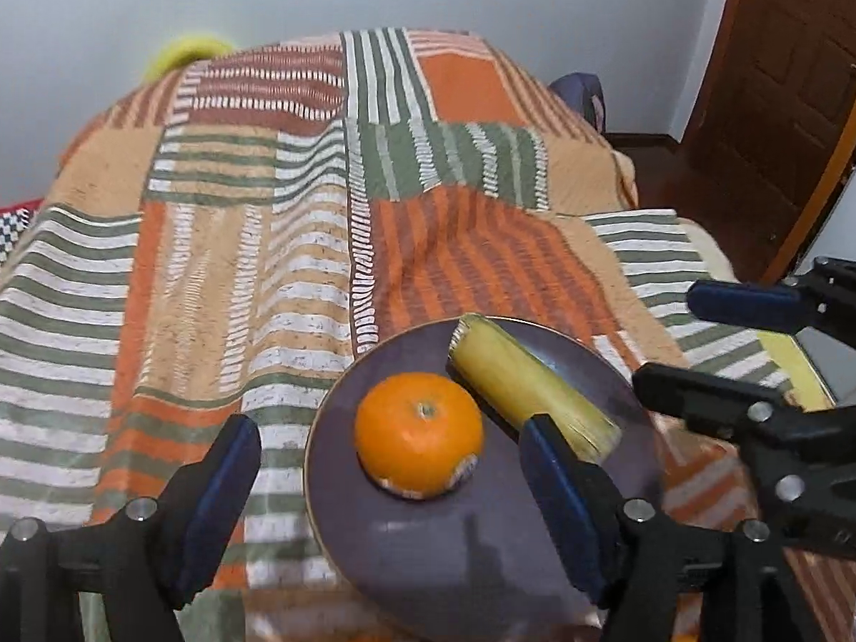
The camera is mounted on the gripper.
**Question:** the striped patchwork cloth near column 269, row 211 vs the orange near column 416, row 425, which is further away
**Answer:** the striped patchwork cloth

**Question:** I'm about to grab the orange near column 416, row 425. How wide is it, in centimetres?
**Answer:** 6.2 centimetres wide.

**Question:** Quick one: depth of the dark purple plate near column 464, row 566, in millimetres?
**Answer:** That's 186 millimetres.

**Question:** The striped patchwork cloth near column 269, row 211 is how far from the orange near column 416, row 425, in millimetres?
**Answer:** Looks like 252 millimetres.

